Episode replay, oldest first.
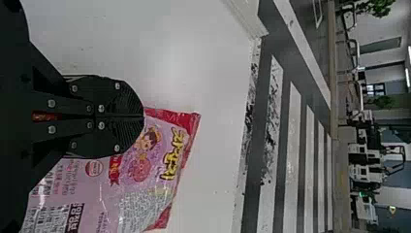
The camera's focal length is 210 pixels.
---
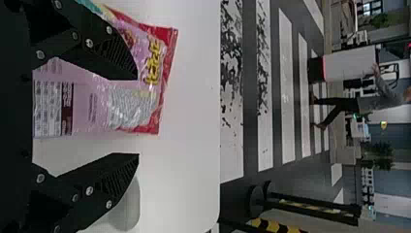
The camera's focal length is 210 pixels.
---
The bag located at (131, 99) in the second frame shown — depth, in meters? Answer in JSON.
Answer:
{"result_m": 0.28}
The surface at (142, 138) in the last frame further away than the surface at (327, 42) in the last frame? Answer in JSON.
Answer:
{"result": false}
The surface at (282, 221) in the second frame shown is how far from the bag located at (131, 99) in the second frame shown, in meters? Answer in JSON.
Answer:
{"result_m": 2.32}
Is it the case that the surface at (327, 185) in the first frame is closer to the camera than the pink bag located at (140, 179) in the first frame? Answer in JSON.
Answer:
{"result": false}
